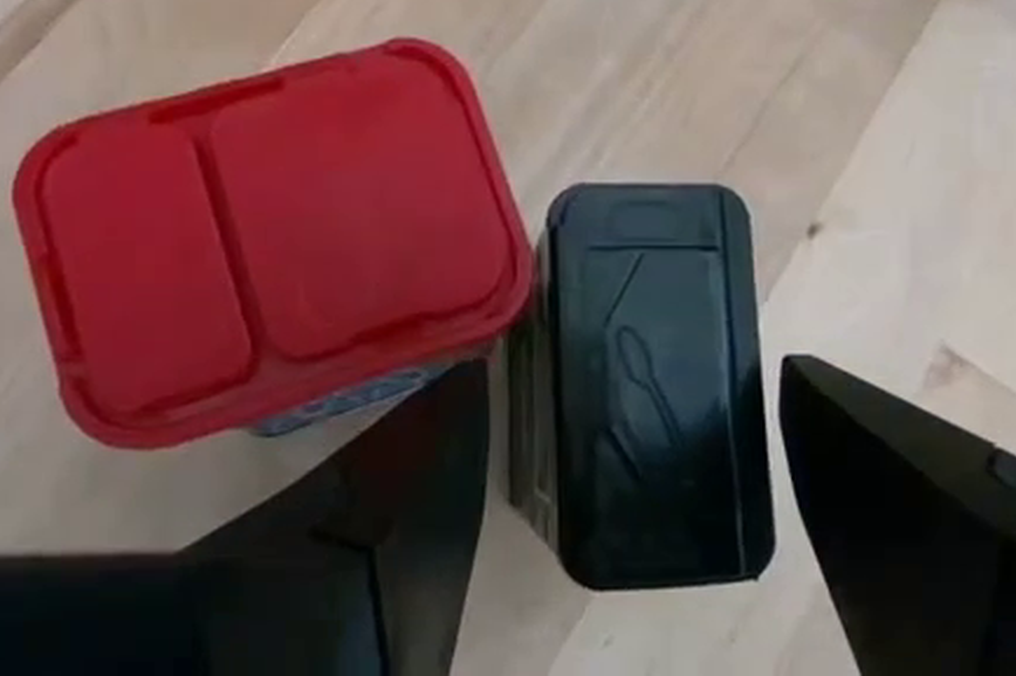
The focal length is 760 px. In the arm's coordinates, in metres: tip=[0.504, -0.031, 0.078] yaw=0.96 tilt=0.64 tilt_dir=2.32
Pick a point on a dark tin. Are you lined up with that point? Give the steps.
Dark tin: pixel (642, 377)
Spot straight below the gripper: (624, 388)
Gap right in the image ~ 0.002 m
Gap up in the image ~ 0.001 m
Image right, in the arm's axes = (cos(yaw), sin(yaw)) = (cos(0.96), sin(0.96)) = (0.574, 0.819)
Image up, in the arm's axes = (-sin(yaw), cos(yaw)) = (-0.819, 0.574)
Move = gap right * image right + gap up * image up = 0.002 * (0.574, 0.819) + 0.001 * (-0.819, 0.574) = (0.000, 0.002) m
Target = tip + move = (0.504, -0.031) + (0.000, 0.002) = (0.504, -0.029) m
Distance to move = sqrt(0.000**2 + 0.002**2) = 0.002 m
Lined up (within 0.02 m)? 0.002 < 0.02, so yes
